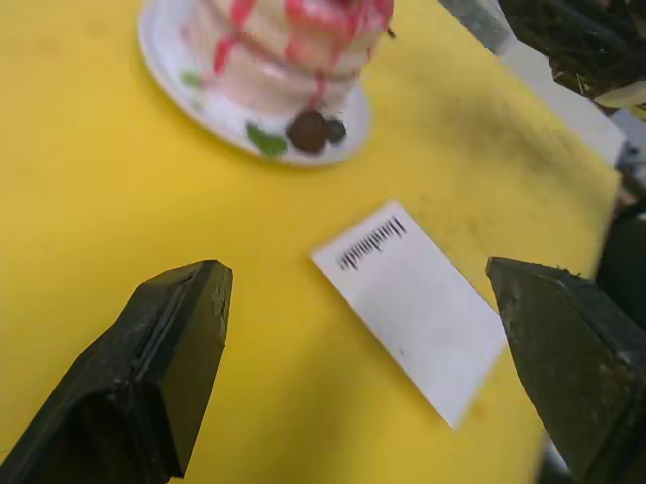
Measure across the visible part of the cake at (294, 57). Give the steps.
Physical span ≈ 7.6 cm
Opposite edges: (194, 57), (370, 57)
Span in pixels = 370 − 194 = 176 px
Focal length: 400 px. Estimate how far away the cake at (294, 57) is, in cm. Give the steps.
Depth = focal length × physical span / span in pixels = 400 × 7.6 / 176 = 17.3 cm
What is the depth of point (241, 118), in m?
0.169
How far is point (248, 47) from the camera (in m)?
0.161
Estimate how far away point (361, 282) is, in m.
0.166
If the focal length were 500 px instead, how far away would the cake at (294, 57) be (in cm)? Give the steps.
Depth = focal length × physical span / span in pixels = 500 × 7.6 / 176 = 21.6 cm
